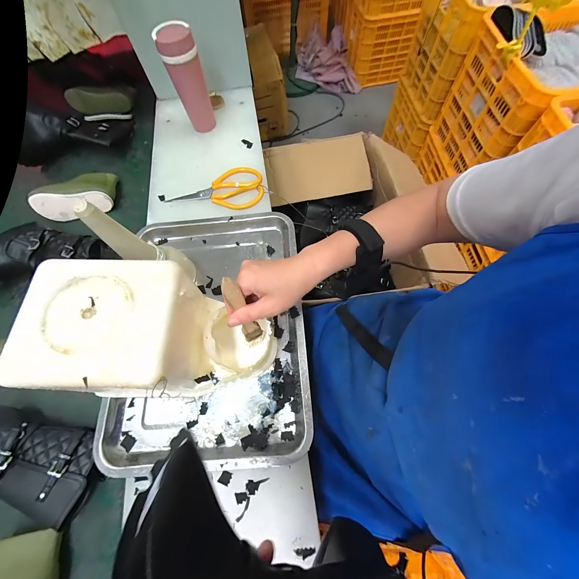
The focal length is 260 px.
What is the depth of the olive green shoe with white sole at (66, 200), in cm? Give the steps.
Edges: (27, 201), (118, 180)
True span across the line of sight ≈ 20.5 cm
Apparent span = √((118 - 27)² + (201 - 180)²) = 93 px
Depth = focal length × true span / apparent span = 260 × 20.5 / 93 = 57.3 cm
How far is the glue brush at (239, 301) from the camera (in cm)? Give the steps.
Edges: (223, 277), (256, 339)
True span across the line of sight ≈ 8.1 cm
Apparent span = √((256 - 223)² + (339 - 277)²) = 70 px
Depth = focal length × true span / apparent span = 260 × 8.1 / 70 = 30.1 cm
